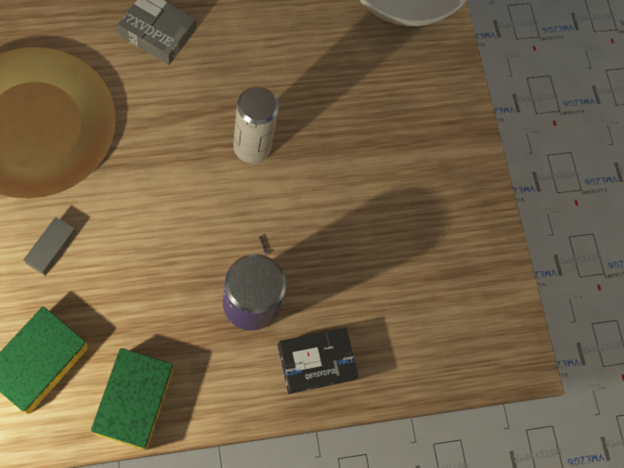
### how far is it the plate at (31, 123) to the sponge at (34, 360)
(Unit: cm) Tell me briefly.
Straight line: 33.9 cm.

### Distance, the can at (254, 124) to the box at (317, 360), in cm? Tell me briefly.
I'd say 30.8 cm.

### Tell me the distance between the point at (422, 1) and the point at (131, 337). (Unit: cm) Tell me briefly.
roughly 66.2 cm

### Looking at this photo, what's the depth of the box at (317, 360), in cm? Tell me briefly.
It's roughly 110.7 cm from the lens.

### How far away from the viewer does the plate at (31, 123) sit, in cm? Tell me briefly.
About 118.6 cm.

